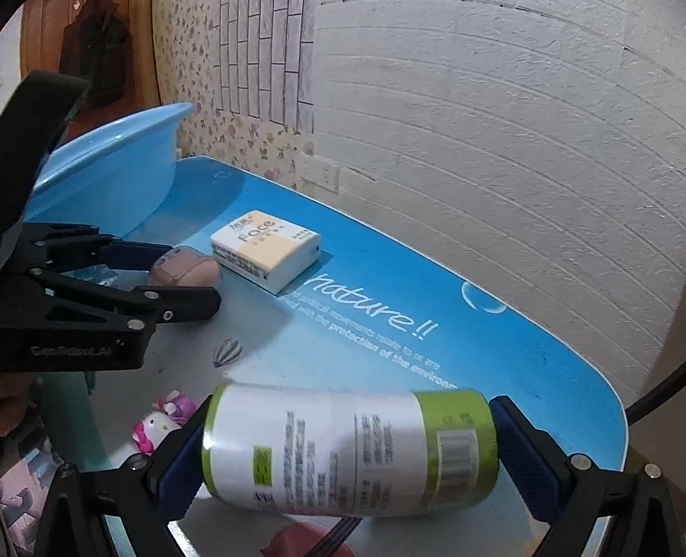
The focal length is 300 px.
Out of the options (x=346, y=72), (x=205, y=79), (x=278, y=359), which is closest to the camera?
(x=278, y=359)

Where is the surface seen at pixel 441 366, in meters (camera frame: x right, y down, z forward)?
(0.052, 0.046, 0.149)

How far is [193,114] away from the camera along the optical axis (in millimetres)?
1315

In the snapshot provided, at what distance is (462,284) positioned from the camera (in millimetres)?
199

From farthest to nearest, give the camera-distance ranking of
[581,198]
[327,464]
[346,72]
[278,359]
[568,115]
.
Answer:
1. [346,72]
2. [581,198]
3. [568,115]
4. [278,359]
5. [327,464]

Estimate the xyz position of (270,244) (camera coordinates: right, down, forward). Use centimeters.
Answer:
(-4.5, -2.2, 18.3)

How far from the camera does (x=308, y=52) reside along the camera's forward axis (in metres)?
0.656

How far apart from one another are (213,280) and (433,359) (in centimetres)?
13.2

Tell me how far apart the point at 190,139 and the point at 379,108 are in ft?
4.516

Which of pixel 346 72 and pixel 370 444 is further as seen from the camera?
pixel 346 72

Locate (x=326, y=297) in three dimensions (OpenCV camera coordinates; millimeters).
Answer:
(-10, 11, 183)

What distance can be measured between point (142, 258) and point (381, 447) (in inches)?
7.30

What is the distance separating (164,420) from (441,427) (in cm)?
10.9

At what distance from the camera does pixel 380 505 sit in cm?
6.9

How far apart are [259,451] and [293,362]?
7.6 centimetres

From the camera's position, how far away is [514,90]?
15.65 inches

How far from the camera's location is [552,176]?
0.429 meters

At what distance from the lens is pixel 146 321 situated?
0.106 meters

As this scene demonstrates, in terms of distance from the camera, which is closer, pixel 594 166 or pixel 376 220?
pixel 594 166

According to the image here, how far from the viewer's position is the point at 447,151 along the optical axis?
0.566 m

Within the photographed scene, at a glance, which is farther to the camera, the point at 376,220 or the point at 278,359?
the point at 376,220

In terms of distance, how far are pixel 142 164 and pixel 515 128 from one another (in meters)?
0.563

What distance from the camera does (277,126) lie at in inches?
35.75
